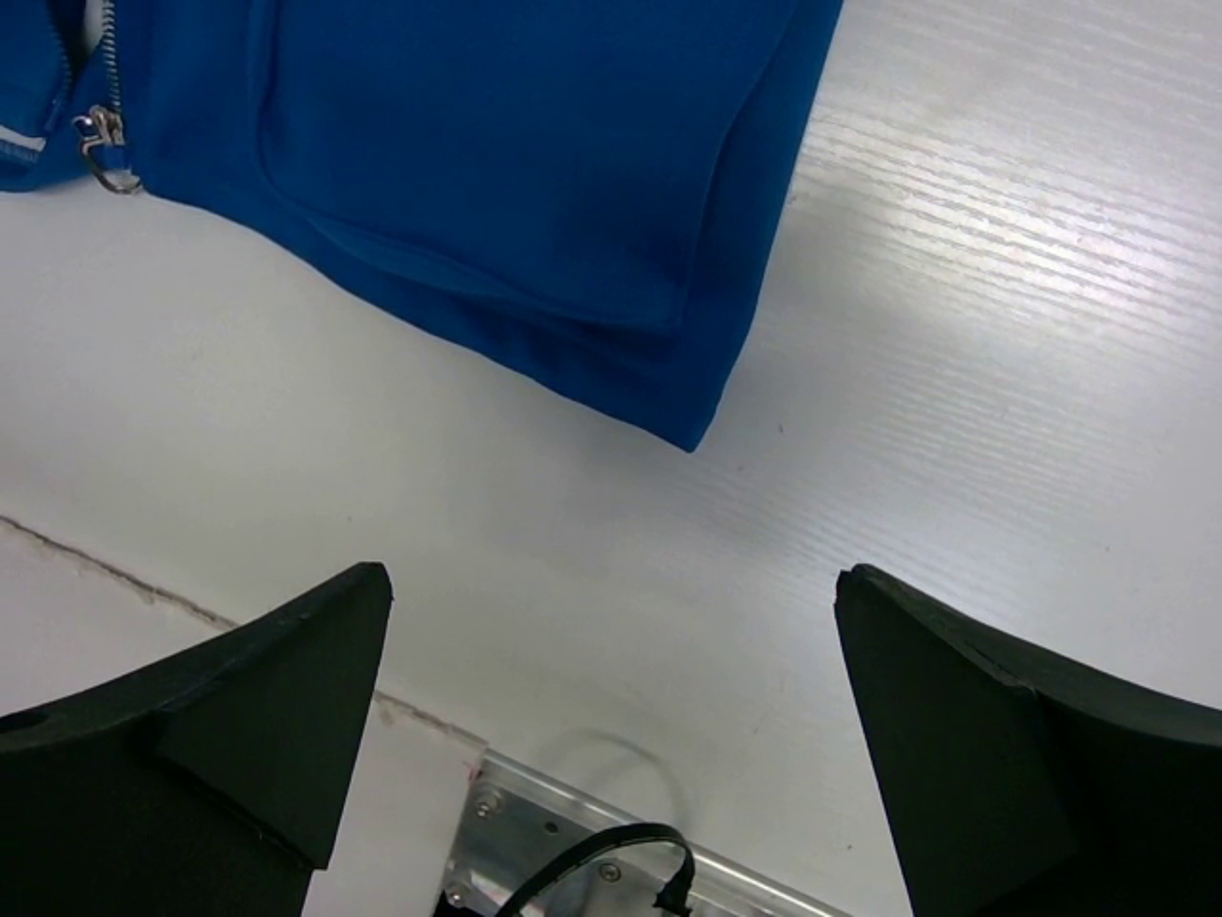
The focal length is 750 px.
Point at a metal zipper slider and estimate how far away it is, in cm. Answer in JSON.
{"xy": [104, 144], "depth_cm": 27.9}
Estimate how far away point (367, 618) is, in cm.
13.5
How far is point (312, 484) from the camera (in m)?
0.32
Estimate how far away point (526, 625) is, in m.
0.31
